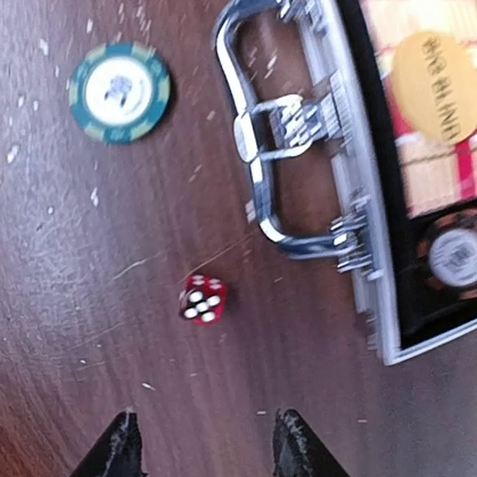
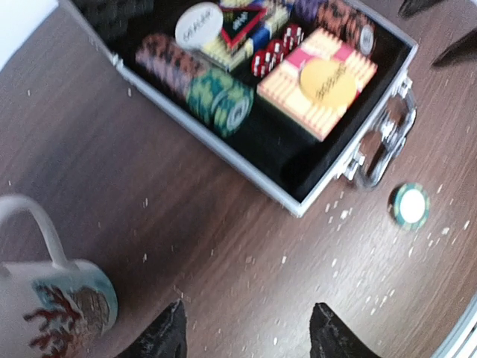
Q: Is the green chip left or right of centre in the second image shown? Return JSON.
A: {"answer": "right"}
